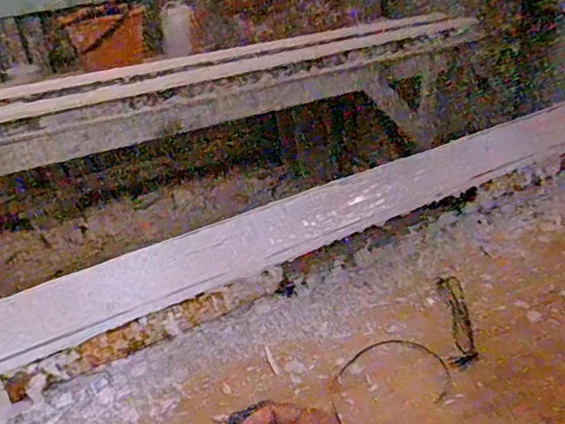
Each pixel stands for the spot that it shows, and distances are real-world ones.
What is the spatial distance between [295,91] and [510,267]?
3.470 ft

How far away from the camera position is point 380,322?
0.654 metres

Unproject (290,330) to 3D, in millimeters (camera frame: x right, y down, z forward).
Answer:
(10, 143, 649)

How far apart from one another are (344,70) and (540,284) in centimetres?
111.3

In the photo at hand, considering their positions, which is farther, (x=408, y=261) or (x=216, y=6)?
(x=216, y=6)

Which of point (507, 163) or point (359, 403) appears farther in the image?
point (507, 163)

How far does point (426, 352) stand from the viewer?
605 millimetres

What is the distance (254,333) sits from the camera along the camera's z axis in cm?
64.8

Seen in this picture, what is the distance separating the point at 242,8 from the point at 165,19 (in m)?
0.319

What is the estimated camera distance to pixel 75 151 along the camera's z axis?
140.6 centimetres

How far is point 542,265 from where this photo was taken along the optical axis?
71.8 cm

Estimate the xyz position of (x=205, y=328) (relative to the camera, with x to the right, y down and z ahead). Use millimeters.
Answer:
(-95, 143, 662)

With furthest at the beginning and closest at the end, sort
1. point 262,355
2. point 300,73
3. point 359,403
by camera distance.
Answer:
point 300,73 > point 262,355 > point 359,403

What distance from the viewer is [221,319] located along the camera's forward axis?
67.0 cm

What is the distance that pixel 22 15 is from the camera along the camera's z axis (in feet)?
6.784

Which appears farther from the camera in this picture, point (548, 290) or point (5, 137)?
point (5, 137)

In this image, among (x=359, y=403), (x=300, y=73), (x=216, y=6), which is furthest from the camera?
(x=216, y=6)

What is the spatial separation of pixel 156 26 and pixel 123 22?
0.112m

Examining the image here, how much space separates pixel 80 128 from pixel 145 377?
97.9 centimetres

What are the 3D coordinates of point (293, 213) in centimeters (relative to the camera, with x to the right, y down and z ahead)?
(1.6, 0.3, 75.1)

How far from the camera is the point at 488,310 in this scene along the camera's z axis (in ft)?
2.167

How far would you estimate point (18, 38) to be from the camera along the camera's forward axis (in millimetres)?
2077

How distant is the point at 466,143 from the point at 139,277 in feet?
1.827
